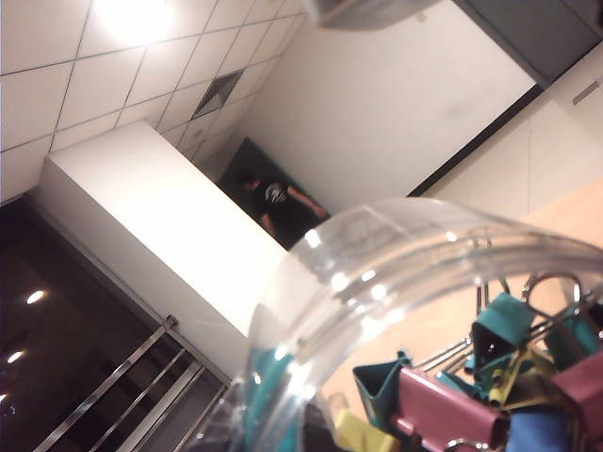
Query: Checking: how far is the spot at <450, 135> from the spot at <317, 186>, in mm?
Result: 1428 mm
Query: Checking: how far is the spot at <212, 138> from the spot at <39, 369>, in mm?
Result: 2420 mm
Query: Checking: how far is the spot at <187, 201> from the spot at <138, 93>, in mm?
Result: 743 mm
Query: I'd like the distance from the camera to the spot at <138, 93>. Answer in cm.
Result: 262.4 cm
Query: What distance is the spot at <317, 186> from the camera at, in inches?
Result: 178.9 in
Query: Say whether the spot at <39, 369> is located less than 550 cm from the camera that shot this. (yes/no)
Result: yes
